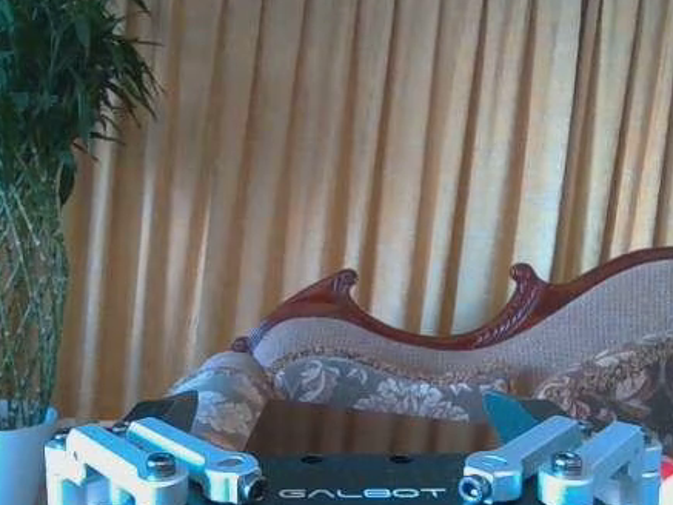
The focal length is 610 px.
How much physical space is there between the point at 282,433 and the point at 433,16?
7.061ft

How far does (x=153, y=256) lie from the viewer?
97.81 inches

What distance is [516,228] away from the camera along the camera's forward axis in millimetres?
2482

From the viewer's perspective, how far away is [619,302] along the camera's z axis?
6.281 ft

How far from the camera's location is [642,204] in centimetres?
250.6

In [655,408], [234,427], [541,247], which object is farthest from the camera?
[541,247]

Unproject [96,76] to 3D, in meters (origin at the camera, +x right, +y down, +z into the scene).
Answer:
(-0.717, -0.527, 1.787)

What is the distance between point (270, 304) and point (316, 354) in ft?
2.632

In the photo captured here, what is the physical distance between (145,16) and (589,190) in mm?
1932

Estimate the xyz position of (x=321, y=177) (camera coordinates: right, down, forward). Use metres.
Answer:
(-0.064, -0.304, 2.477)

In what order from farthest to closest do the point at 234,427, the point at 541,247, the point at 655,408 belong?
the point at 541,247 → the point at 655,408 → the point at 234,427

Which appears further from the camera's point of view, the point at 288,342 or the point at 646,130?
the point at 646,130

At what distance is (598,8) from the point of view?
2.455 m

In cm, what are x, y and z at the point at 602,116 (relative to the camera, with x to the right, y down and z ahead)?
(106.5, -54.6, 247.3)

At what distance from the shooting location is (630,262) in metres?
1.958

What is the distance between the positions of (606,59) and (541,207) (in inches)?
25.48

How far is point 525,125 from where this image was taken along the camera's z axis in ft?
8.075

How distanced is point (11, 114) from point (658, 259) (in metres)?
2.005

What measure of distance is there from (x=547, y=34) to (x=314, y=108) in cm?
96.3

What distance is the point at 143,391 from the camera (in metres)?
2.461

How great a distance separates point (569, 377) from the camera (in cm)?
172.6

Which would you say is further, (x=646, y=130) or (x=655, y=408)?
(x=646, y=130)

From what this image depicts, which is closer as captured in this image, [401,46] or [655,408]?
[655,408]
